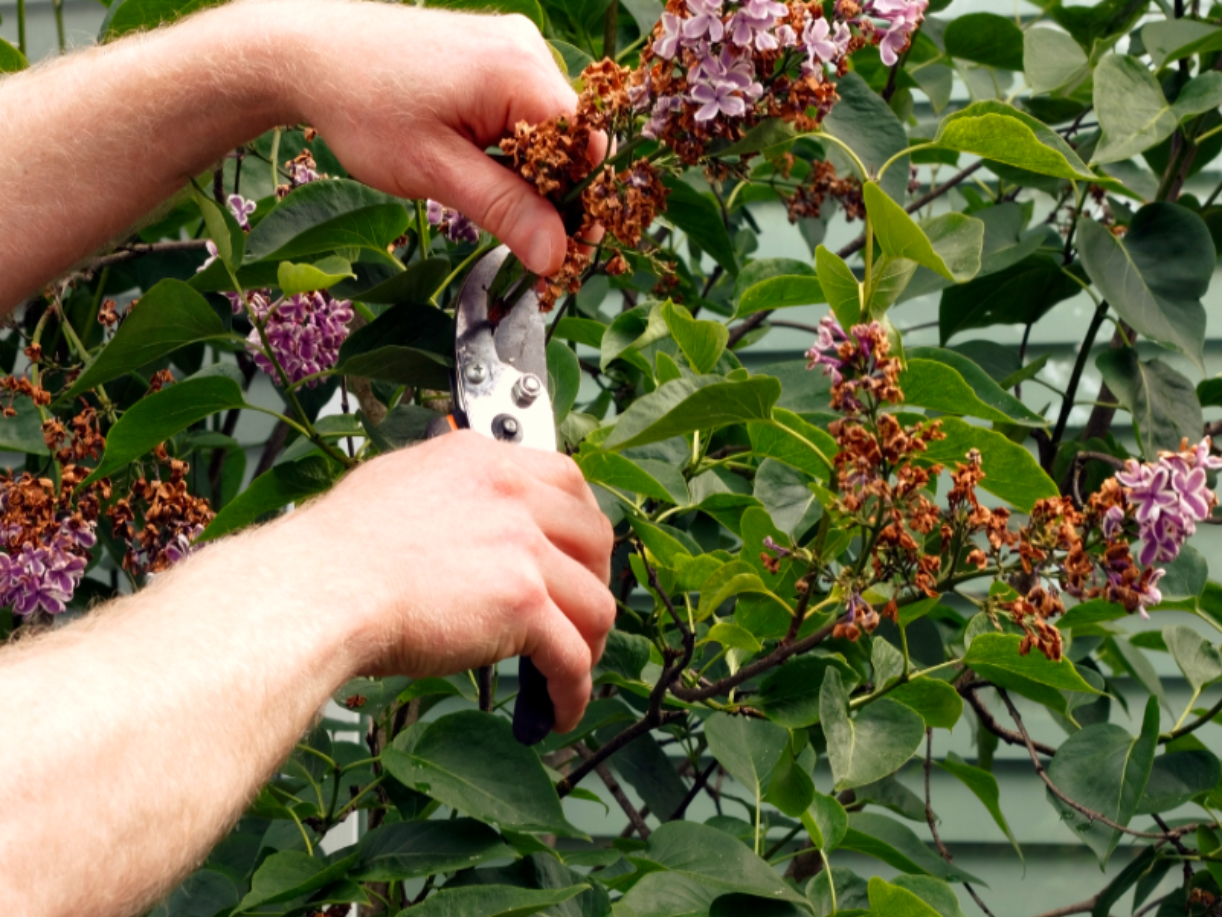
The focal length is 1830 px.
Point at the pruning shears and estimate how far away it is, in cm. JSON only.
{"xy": [504, 415], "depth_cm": 70.8}
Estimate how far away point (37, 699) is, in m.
0.556
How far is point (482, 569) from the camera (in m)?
0.624
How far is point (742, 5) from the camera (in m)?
0.602
